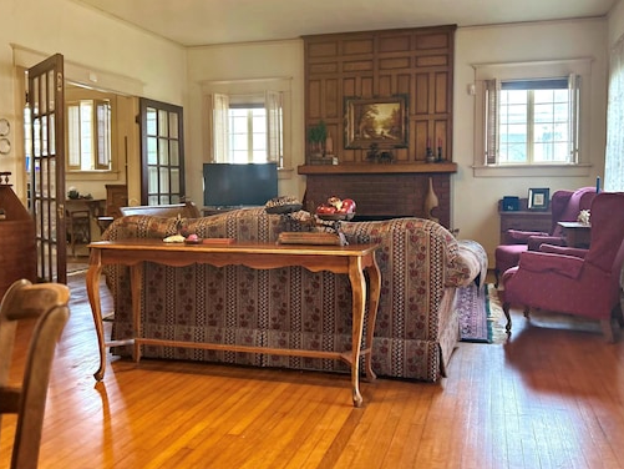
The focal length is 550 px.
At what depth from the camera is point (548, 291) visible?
3980 millimetres

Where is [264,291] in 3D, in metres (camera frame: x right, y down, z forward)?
(-0.28, 0.34, 3.31)

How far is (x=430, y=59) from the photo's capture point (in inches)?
285

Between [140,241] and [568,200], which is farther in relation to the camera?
[568,200]

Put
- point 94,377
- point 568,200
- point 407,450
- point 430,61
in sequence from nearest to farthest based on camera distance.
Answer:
point 407,450, point 94,377, point 568,200, point 430,61

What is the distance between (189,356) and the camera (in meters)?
3.53

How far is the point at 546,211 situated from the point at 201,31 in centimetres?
517

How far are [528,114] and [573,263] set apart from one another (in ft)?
12.6

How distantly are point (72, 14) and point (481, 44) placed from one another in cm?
507

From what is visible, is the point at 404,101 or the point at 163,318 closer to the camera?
the point at 163,318

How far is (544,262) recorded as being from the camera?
398cm

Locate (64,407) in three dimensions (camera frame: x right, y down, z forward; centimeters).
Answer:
(-126, 87, 285)

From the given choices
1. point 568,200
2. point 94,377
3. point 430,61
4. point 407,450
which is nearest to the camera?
point 407,450

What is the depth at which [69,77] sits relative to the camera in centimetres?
609

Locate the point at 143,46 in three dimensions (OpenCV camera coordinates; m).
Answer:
(-2.30, -2.57, 7.41)

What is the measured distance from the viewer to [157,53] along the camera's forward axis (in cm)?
770

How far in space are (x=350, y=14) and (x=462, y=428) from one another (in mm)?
5502

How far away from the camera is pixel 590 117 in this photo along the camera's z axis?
22.5 ft

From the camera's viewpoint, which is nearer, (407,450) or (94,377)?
(407,450)

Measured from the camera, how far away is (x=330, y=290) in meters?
3.19

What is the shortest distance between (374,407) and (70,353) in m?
2.19

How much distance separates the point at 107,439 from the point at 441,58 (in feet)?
20.8

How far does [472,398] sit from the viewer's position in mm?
2888
